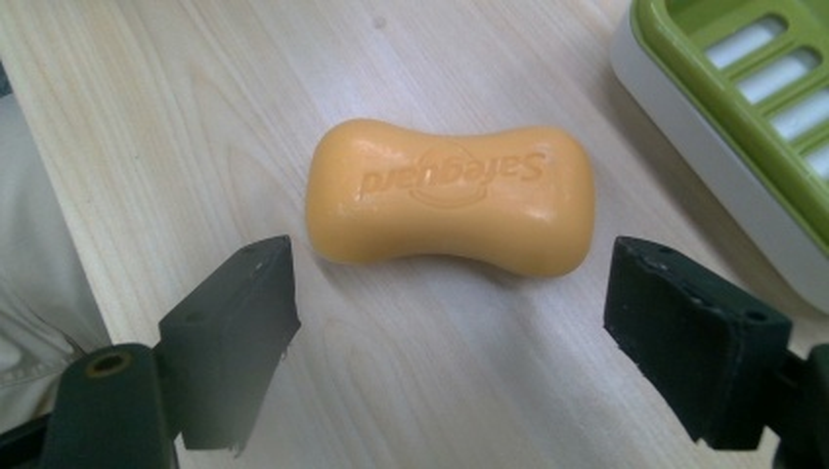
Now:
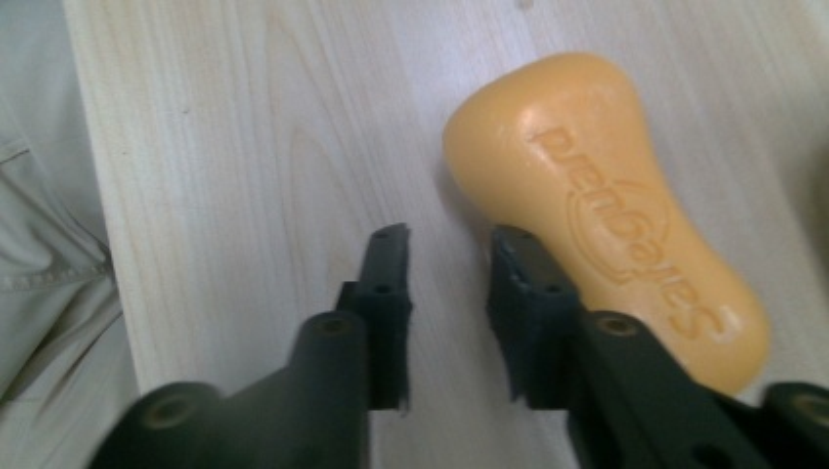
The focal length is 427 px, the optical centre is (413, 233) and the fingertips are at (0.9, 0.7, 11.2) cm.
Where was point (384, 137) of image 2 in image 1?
[299, 136]
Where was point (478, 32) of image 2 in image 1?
[351, 50]
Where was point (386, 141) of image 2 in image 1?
[301, 139]
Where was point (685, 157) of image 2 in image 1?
[519, 98]
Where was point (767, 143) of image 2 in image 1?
[571, 75]
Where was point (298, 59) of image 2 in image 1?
[221, 98]
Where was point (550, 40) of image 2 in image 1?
[405, 44]
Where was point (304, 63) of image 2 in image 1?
[226, 100]
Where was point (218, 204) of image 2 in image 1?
[175, 219]
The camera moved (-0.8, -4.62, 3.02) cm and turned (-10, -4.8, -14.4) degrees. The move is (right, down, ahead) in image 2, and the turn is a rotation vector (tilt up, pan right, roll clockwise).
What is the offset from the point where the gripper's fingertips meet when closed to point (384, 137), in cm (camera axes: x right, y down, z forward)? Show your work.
In image 1: (299, 136)
Lens distortion: small
With the camera's turn undone = (299, 136) rotated by (10, 4.8, 14.4) degrees = (369, 34)
Shift in y = 34 - 137 = -103 px
Pixels from centre = 34 - 233 = -199 px
Depth = (focal length · move down - pixels from centre · move ahead) / shift = (427 · (-4.62) - (-199) · 3.02) / (-103) = (-1972.74 - (-600.98)) / (-103) = -1371.76 / (-103) = 13.3 cm
Right of the camera = (x - centre x) · depth / focal length = (384 - 413) · 13.3 / 427 = -0.9 cm
Down from the camera = (y - centre y) · depth / focal length = (137 - 233) · 13.3 / 427 = -3.0 cm
From the fingertips = (right, down, depth) - fingertips = (-0.9, -3.0, 13.3) - (0.9, 0.7, 11.2) = (-1.8, -3.7, 2.1) cm
Between the fingers? no
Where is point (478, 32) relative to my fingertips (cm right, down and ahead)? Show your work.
In image 1: (351, 50)
Lens distortion: small
With the camera's turn undone = (351, 50) rotated by (10, 4.8, 14.4) degrees = (444, -51)
Shift in y = -51 - 32 = -83 px
Pixels from centre = -51 - 233 = -284 px
Depth = (focal length · move down - pixels from centre · move ahead) / shift = (427 · (-4.62) - (-284) · 3.02) / (-83) = (-1972.74 - (-857.68)) / (-83) = -1115.06 / (-83) = 13.4 cm
Right of the camera = (x - centre x) · depth / focal length = (478 - 413) · 13.4 / 427 = 2.0 cm
Down from the camera = (y - centre y) · depth / focal length = (32 - 233) · 13.4 / 427 = -6.3 cm
From the fingertips = (right, down, depth) - fingertips = (2.0, -6.3, 13.4) - (0.9, 0.7, 11.2) = (1.1, -7.0, 2.2) cm
Between the fingers? no
